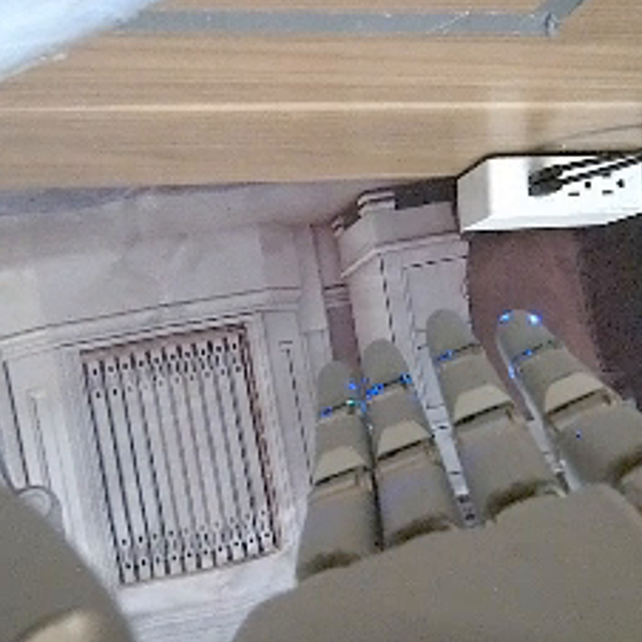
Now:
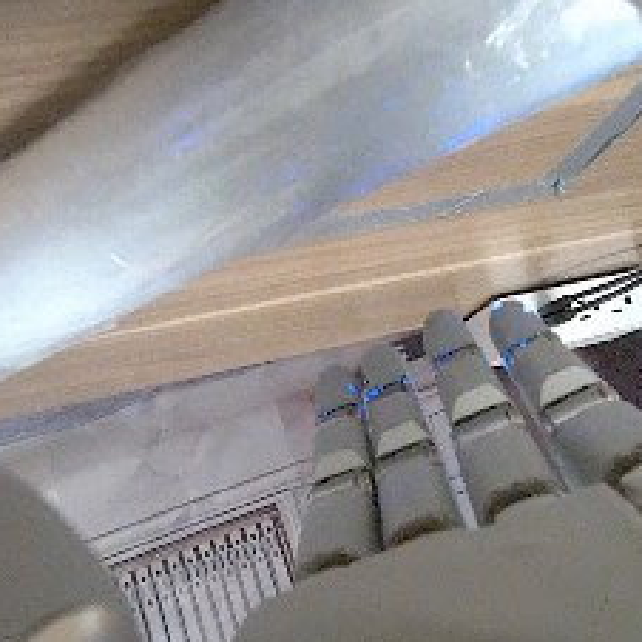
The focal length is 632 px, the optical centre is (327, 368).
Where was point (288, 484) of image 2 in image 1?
[259, 307]
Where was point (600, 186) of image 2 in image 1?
[596, 35]
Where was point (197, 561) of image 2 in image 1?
[163, 361]
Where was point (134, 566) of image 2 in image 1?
[104, 355]
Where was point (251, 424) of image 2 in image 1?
[231, 242]
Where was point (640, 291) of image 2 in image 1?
[634, 173]
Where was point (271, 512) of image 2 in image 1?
[239, 330]
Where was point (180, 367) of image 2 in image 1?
[164, 168]
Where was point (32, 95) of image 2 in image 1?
out of view
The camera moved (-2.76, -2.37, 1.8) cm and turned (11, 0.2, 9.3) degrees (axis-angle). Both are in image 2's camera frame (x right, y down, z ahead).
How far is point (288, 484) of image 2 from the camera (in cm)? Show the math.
Same point in image 1: (259, 307)
Lens distortion: small, but non-square pixels can throw off triangulation
Estimated depth ≈ 53.5 cm
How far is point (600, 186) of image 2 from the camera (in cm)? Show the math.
Same point in image 1: (596, 35)
Lens distortion: small, but non-square pixels can throw off triangulation
Estimated depth ≈ 32.3 cm
